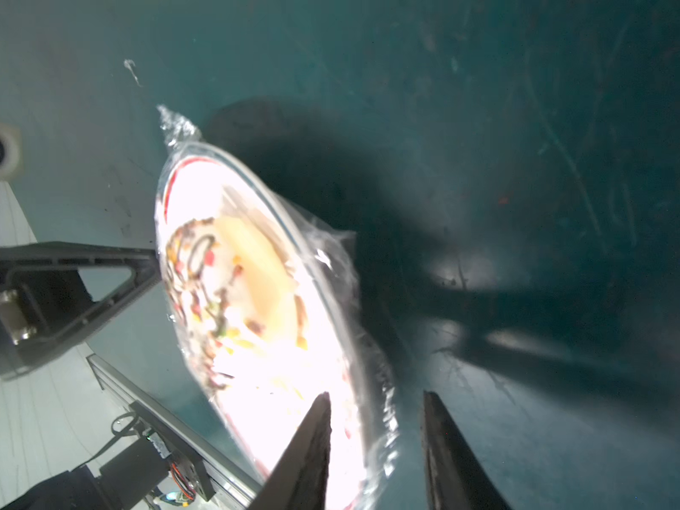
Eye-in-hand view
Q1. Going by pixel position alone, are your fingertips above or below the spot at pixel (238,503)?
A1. above

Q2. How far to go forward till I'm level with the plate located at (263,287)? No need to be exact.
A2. about 30 millimetres

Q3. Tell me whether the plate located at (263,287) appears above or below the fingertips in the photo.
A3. above

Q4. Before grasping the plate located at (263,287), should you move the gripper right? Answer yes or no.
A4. no

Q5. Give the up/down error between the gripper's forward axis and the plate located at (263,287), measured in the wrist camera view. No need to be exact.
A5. up by 28 millimetres

